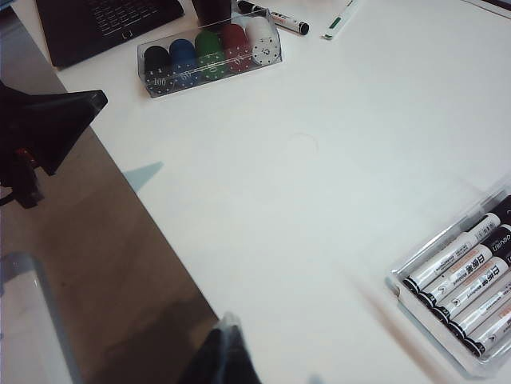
Query: How far do I need to slide sideways to line up with the grooves @ (452, 279)? No need to be exact.
Result: right by 171 mm
Query: How far ahead, along the approach direction, is the grooves @ (452, 279) from the gripper fingers? No need to be exact.
Result: approx. 169 mm
